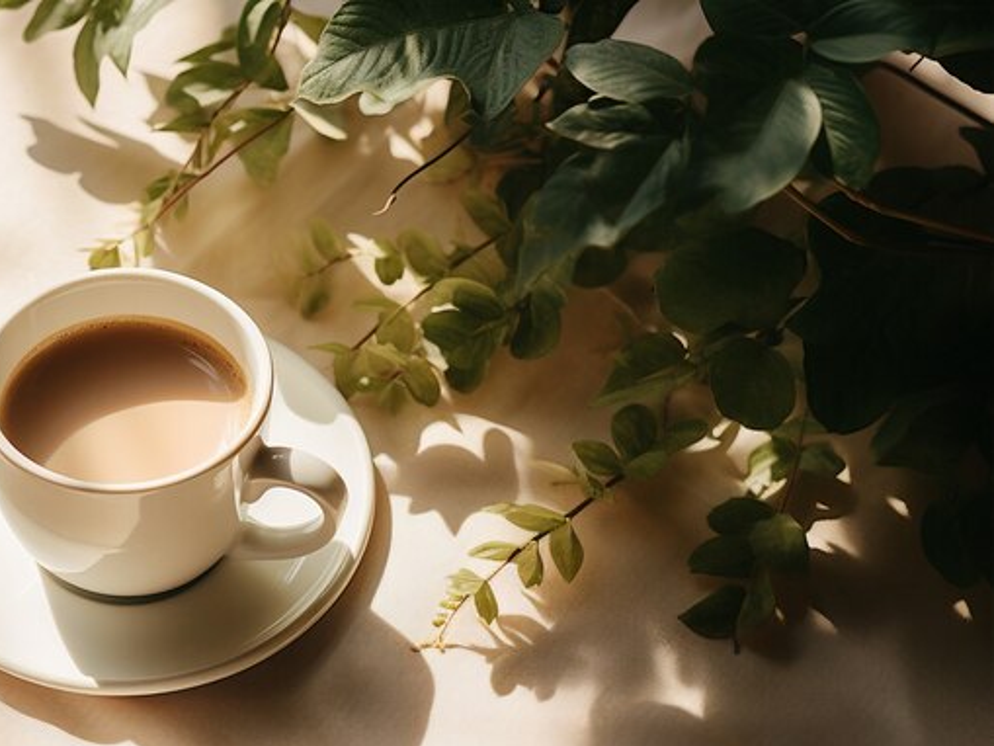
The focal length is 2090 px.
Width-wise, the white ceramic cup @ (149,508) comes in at 4 in.
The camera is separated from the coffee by 26 in.
